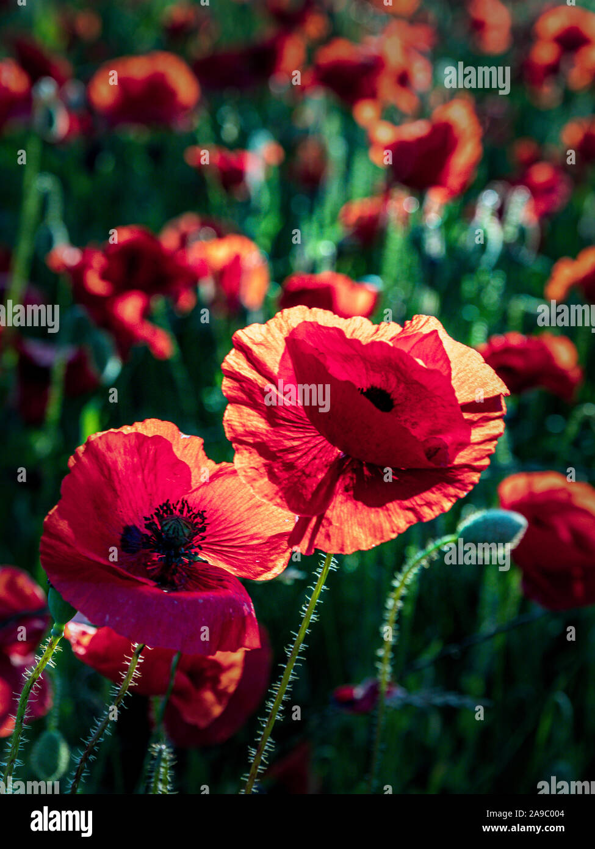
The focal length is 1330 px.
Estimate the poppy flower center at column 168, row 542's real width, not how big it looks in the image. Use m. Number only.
0.022
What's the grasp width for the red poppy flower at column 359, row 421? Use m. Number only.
0.069
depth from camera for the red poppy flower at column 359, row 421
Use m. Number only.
0.329
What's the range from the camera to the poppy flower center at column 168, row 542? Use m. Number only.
0.345
